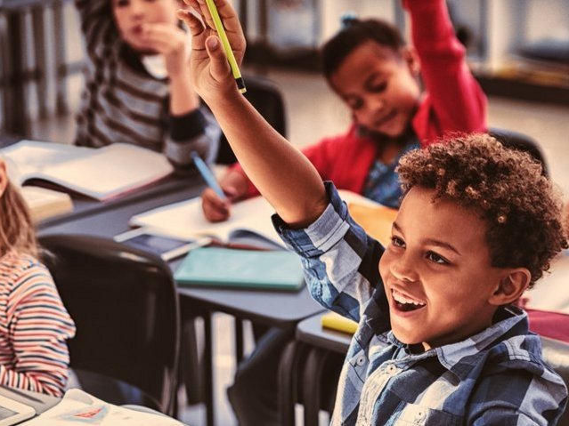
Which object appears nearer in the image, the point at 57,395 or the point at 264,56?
the point at 57,395

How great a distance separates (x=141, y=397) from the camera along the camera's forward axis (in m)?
2.05

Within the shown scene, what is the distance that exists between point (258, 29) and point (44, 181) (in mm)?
3880

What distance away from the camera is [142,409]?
5.35 feet

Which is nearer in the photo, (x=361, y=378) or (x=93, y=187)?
(x=361, y=378)

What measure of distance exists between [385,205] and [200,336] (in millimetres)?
870

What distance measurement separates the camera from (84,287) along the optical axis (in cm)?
208

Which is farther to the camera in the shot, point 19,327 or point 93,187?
point 93,187

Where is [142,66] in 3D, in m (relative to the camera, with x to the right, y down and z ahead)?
(-0.31, -0.32, 3.06)

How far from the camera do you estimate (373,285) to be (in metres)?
1.51

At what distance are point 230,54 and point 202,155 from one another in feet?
4.89

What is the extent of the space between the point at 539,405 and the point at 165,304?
0.78 m

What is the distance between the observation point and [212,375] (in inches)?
98.8

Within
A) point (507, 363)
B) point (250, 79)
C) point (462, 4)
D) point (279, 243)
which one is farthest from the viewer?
point (462, 4)

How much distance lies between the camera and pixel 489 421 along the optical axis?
1.35 m

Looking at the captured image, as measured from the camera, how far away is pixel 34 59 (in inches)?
230

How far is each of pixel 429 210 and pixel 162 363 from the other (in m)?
0.77

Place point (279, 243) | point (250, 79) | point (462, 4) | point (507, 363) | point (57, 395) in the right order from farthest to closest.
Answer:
1. point (462, 4)
2. point (250, 79)
3. point (279, 243)
4. point (57, 395)
5. point (507, 363)

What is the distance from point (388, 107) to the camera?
2.61 meters

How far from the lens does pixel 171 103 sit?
2.86 meters

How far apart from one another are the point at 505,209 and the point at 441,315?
126 mm

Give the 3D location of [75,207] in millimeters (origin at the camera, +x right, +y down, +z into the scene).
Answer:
(-400, -10, 2647)

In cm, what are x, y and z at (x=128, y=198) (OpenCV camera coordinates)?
(-30, -3, 270)
